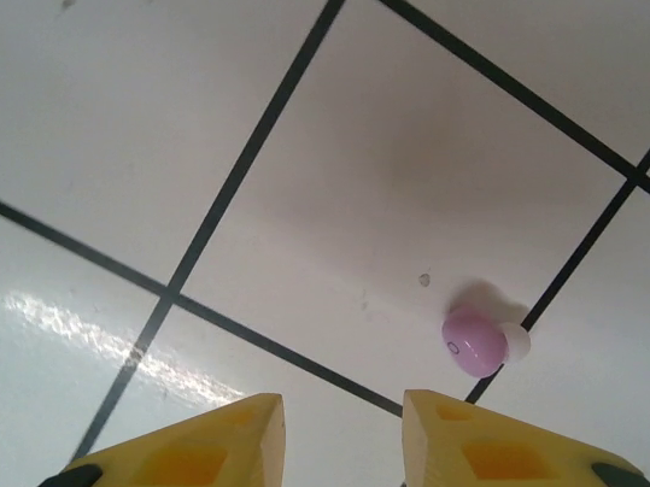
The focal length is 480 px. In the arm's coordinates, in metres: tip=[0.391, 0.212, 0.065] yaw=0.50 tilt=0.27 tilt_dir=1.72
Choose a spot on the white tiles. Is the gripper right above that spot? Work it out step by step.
White tiles: pixel (94, 128)
Going straight down, the gripper lands at: (326, 320)
Error right in the image ~ -0.059 m
Error up in the image ~ 0.057 m
Image right, in the arm's axes = (cos(yaw), sin(yaw)) = (cos(0.50), sin(0.50)) = (0.878, 0.479)
Image up, in the arm's axes = (-sin(yaw), cos(yaw)) = (-0.479, 0.878)
Move = error right * image right + error up * image up = -0.059 * (0.878, 0.479) + 0.057 * (-0.479, 0.878) = (-0.079, 0.022) m
Goal = tip + move = (0.391, 0.212) + (-0.079, 0.022) = (0.312, 0.234) m
Distance to move = sqrt((-0.079)**2 + 0.022**2) = 0.082 m
Lined up (within 0.02 m)? 0.082 >= 0.02, so no
